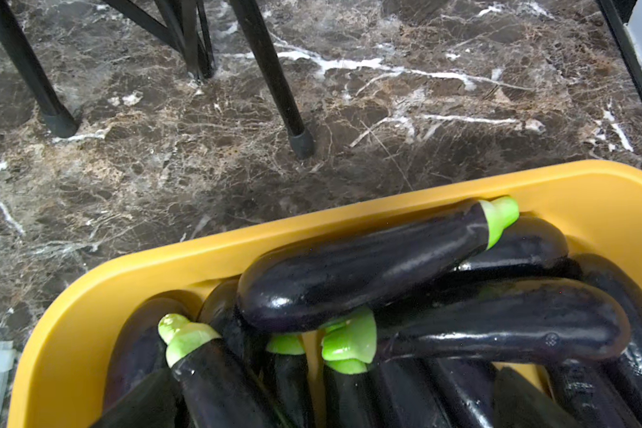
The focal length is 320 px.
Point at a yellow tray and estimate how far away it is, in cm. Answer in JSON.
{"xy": [621, 216], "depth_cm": 20.1}
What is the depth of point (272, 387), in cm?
18.3
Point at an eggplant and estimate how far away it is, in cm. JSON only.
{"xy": [308, 282], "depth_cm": 16.6}
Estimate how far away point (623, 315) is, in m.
0.17
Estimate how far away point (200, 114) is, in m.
0.28
